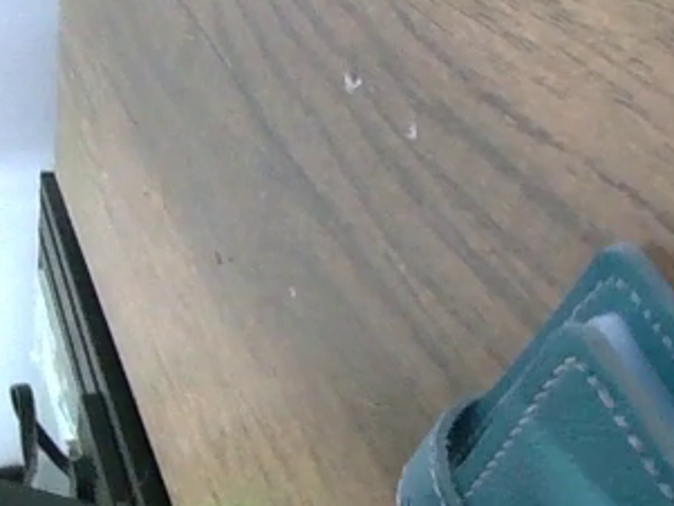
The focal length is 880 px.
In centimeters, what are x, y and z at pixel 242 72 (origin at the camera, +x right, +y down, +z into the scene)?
(-2.6, -5.1, 25.2)

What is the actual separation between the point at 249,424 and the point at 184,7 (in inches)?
5.45

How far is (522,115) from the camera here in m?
0.14

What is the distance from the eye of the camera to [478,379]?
0.502ft

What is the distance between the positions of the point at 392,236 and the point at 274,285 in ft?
0.23

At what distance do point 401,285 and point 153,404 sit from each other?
0.23 meters

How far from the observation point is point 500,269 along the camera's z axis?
0.14 metres

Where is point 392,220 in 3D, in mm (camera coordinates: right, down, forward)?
(12, -7, 177)

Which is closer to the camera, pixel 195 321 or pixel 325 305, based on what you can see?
pixel 325 305

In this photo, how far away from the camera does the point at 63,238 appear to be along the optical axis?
1.829 feet

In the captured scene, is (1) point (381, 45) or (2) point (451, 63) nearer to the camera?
(2) point (451, 63)

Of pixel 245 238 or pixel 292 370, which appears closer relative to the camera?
pixel 292 370

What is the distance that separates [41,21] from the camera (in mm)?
576

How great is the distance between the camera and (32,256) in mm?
670

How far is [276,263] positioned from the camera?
0.782 feet

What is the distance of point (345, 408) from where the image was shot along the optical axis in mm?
204

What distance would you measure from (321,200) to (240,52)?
6.6 cm

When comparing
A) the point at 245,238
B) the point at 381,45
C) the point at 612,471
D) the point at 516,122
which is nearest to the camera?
the point at 612,471

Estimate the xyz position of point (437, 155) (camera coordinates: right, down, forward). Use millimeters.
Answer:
(19, -18, 160)

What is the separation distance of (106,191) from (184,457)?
151mm

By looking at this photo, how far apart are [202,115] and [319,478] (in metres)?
0.13

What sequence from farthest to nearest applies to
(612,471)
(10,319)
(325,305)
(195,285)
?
(10,319)
(195,285)
(325,305)
(612,471)

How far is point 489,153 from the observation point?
0.14 m
